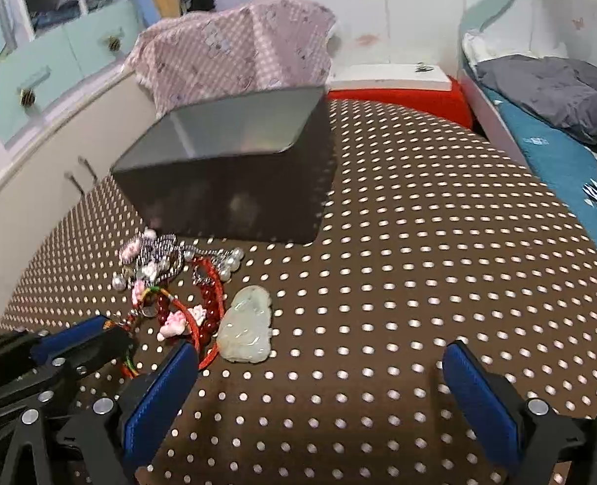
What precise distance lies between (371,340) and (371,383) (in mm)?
22

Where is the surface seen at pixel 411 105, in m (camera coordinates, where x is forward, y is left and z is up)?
(1.184, -0.486, 0.613)

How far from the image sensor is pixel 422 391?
11.6 cm

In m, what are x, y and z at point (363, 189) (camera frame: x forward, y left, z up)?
(0.215, -0.047, 0.038)

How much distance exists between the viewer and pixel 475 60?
1020mm

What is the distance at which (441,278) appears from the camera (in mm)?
153

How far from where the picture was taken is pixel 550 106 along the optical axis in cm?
69.2

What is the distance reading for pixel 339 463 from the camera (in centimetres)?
10.3

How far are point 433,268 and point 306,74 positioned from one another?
3.865 ft

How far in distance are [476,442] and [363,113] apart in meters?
0.293

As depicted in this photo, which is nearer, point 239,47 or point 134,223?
point 134,223

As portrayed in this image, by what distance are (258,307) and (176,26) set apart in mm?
1163

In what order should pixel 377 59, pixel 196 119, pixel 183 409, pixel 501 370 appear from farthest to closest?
pixel 377 59 > pixel 196 119 > pixel 183 409 > pixel 501 370

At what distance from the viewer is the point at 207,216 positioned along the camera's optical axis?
192 millimetres

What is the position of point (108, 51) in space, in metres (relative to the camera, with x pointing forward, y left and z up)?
(0.769, 0.693, 0.690)

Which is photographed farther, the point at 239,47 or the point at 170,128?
the point at 239,47

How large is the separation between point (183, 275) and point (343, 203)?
12.0cm

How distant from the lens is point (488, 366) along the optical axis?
115mm

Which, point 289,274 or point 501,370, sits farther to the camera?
point 289,274

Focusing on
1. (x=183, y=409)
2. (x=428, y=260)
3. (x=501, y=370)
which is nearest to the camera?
(x=501, y=370)

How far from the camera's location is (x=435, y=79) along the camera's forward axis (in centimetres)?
111.8

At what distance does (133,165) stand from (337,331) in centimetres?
16.5

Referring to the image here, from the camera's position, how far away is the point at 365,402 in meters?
0.119
